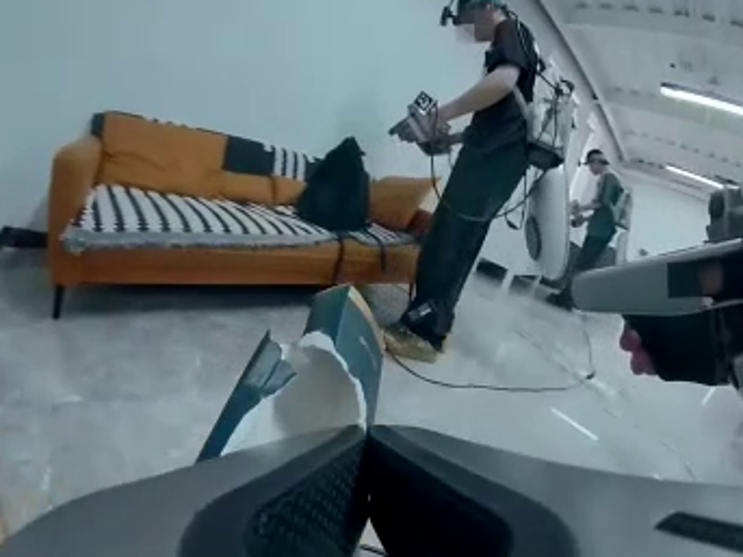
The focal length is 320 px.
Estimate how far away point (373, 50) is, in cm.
174.7
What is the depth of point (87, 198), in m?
0.793
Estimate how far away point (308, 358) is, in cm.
11.9
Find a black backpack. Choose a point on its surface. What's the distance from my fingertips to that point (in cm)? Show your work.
Where the fingertips would meet: pixel (385, 419), depth ≈ 11.0 cm
Black backpack: pixel (332, 202), depth ≈ 133.5 cm
Forward = object depth - fingertip depth = 133.5 - 11.0 = 122.5 cm
Right of the fingertips ≈ -13.6 cm
Down from the fingertips ≈ -33.4 cm
Total distance = √(forward² + right² + down²) = √(122.5² + (-13.6)² + (-33.4)²) = 127.7 cm
